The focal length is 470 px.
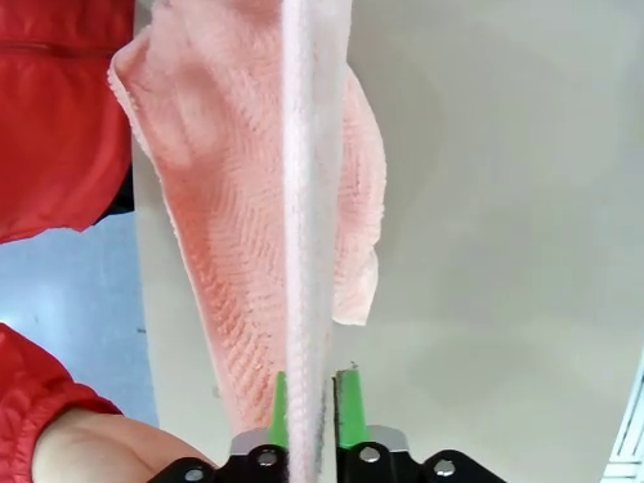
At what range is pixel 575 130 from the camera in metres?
0.40

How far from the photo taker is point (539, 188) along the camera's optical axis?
0.42 metres

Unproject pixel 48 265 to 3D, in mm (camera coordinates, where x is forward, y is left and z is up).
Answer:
(1742, 1156, -87)

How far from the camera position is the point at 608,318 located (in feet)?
1.39

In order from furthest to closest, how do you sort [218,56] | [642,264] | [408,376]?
1. [408,376]
2. [642,264]
3. [218,56]

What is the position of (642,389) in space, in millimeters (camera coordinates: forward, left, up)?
(552, -475, -210)

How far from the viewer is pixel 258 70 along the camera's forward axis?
14.14 inches

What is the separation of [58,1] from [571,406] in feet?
2.31

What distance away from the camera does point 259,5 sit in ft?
1.17

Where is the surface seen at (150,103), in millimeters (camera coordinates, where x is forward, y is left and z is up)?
(423, 167, 136)

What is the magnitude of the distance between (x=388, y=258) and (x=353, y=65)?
0.20 m

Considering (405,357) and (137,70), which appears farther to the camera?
(405,357)

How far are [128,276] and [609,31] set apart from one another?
64.90 inches

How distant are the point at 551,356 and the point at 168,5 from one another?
0.52 metres

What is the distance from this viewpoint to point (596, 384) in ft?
1.44

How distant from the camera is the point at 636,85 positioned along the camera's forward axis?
1.227ft

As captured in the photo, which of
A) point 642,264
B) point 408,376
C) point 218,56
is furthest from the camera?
point 408,376

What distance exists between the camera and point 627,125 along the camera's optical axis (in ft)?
1.26

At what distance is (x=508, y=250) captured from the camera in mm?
441

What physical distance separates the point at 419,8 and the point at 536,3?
0.12m

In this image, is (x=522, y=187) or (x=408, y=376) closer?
(x=522, y=187)

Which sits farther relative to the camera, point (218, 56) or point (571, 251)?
point (571, 251)

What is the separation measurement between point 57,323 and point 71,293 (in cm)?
20.1
